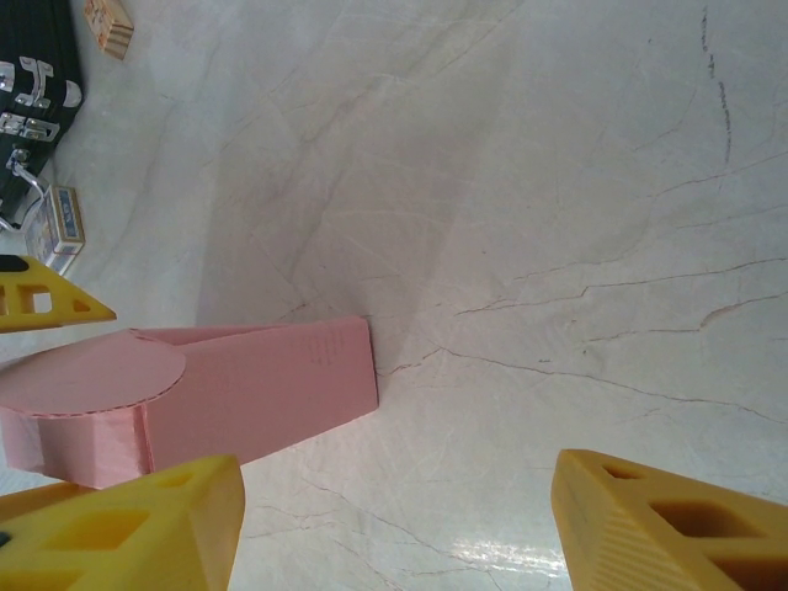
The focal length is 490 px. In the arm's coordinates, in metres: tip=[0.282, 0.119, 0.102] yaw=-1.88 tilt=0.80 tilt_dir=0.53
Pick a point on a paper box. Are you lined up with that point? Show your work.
Paper box: at (105, 411)
Going straight down, the gripper lands at: (558, 406)
Offset right in the image ≈ -0.097 m
Offset up in the image ≈ 0.004 m
Image right, in the arm's axes = (cos(yaw), sin(yaw)) = (cos(-1.88), sin(-1.88)) = (-0.304, -0.953)
Image up, in the arm's axes = (-sin(yaw), cos(yaw)) = (0.953, -0.304)
Move = offset right × image right + offset up × image up = -0.097 × (-0.304, -0.953) + 0.004 × (0.953, -0.304) = (0.033, 0.091) m
Goal = tip + move = (0.282, 0.119) + (0.033, 0.091) = (0.315, 0.210) m
Distance to move = √(0.033² + 0.091²) = 0.097 m
Lined up (within 0.02 m)? 0.097 ≥ 0.02, so no
